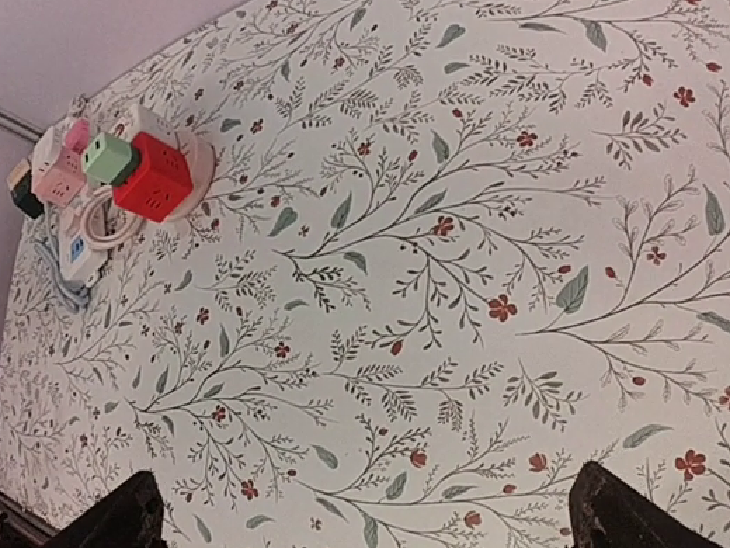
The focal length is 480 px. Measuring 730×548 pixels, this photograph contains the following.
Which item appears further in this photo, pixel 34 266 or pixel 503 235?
pixel 34 266

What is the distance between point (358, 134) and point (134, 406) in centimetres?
36.2

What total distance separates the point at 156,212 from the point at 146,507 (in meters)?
0.408

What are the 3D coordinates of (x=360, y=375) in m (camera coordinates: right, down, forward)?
(-0.004, 0.075, 0.347)

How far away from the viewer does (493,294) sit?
316 millimetres

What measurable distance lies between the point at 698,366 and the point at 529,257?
0.439ft

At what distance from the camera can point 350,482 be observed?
0.328m

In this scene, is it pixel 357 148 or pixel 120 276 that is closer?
pixel 357 148

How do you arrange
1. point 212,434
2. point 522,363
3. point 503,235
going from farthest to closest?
point 212,434 > point 503,235 > point 522,363

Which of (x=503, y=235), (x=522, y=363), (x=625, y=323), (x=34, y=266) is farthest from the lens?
(x=34, y=266)

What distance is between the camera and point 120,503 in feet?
0.255

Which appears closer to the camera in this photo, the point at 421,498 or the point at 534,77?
the point at 421,498

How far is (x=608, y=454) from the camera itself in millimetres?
253

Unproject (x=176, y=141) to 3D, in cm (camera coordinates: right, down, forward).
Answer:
(-21.0, -14.6, 49.1)

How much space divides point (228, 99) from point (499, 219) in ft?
1.163

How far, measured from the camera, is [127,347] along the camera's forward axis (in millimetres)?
488

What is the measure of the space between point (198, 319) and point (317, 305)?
13.8 centimetres

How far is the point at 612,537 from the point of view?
76mm

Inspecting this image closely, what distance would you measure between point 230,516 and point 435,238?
28.9 cm

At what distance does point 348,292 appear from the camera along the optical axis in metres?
0.370

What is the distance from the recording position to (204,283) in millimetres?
451

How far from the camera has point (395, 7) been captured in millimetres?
430

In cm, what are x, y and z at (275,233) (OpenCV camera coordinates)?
(-7.9, -3.5, 42.1)
